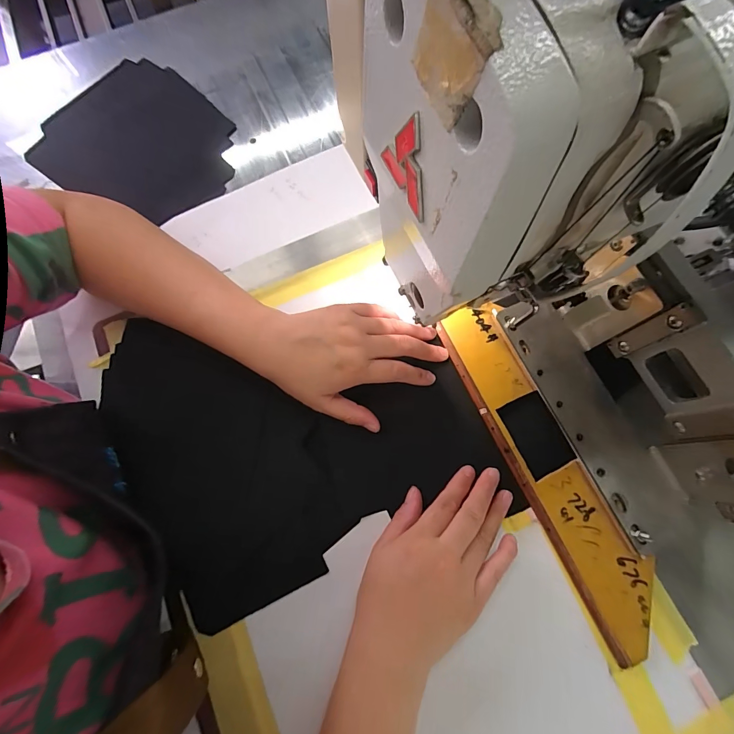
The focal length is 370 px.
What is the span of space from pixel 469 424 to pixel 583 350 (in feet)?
0.39

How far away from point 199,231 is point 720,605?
2.219 feet

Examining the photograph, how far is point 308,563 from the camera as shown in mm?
296

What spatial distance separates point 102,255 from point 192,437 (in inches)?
6.65

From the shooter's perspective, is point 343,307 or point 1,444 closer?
point 1,444

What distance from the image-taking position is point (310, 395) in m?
0.31

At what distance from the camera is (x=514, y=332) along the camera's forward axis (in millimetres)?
326

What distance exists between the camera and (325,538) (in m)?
0.30

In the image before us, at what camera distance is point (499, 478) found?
0.30 meters

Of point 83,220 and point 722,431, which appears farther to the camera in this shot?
point 83,220

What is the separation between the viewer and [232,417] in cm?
32.7

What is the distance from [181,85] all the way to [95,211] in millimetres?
229

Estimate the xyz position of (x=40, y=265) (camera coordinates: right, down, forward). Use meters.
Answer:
(-0.251, -0.078, 0.281)

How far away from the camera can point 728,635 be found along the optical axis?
379 millimetres

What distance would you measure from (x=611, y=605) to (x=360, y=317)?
29.3 cm

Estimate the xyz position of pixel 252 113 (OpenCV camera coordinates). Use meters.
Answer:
(-0.130, -0.289, 0.418)

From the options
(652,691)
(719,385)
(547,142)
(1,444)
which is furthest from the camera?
(652,691)

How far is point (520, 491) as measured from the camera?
0.30 metres

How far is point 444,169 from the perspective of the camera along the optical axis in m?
0.13

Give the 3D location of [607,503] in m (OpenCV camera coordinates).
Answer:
(0.192, 0.109, 0.292)

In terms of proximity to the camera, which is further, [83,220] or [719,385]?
[83,220]

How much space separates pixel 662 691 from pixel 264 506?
325mm

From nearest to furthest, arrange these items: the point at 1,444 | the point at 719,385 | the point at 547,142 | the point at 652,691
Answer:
the point at 547,142 < the point at 1,444 < the point at 719,385 < the point at 652,691
